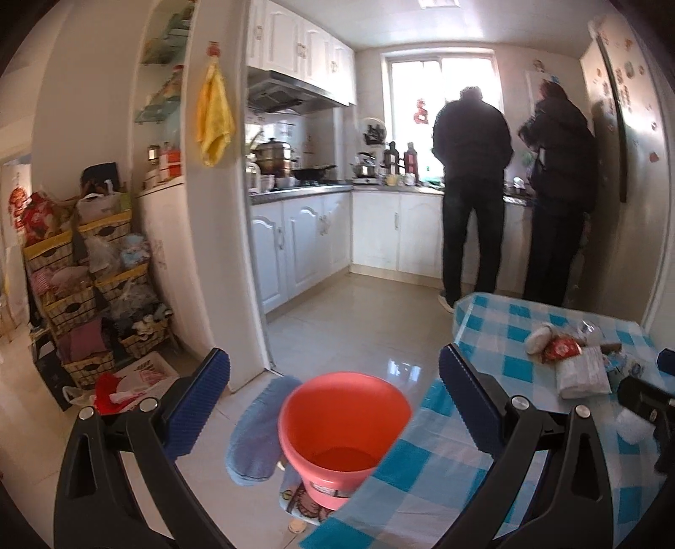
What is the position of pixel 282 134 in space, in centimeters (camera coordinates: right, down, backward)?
(-44.5, -121.2, -194.7)

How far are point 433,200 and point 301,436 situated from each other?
5.718 feet

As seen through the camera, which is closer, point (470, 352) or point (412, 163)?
point (470, 352)

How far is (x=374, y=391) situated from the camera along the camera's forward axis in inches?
16.24

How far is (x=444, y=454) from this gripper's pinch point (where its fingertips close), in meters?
0.194

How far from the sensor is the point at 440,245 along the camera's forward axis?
1788 millimetres

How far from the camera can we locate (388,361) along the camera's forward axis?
3.903ft

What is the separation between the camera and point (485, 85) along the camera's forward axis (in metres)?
1.553

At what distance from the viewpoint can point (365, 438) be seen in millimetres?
452

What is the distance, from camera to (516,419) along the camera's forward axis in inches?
2.16

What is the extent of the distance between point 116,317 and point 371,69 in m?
2.811

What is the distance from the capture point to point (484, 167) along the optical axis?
3.824ft

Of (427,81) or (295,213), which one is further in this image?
(427,81)

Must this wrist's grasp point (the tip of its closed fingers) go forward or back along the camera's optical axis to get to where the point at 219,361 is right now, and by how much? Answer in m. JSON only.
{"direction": "back", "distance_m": 0.034}

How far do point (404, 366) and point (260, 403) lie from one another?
0.905 m

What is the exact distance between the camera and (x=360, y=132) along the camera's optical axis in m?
2.204

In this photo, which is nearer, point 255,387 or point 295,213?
point 255,387

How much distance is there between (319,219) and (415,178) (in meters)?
0.957

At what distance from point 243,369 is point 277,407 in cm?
69.9

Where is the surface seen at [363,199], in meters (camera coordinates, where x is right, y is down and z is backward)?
(0.230, -0.620, -2.011)

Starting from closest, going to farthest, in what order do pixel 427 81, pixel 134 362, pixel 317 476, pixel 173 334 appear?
pixel 317 476, pixel 134 362, pixel 173 334, pixel 427 81

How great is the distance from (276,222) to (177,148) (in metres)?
0.686

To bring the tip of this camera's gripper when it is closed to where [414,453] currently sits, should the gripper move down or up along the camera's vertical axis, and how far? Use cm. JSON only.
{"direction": "down", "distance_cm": 14.2}

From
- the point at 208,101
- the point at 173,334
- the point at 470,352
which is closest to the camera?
the point at 470,352

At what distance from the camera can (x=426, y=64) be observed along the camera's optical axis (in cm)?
177.1

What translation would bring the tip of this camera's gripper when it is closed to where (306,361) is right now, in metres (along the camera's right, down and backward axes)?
(-0.137, 0.380, -1.074)

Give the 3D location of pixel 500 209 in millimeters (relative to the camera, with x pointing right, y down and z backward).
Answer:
(964, -387, -1245)
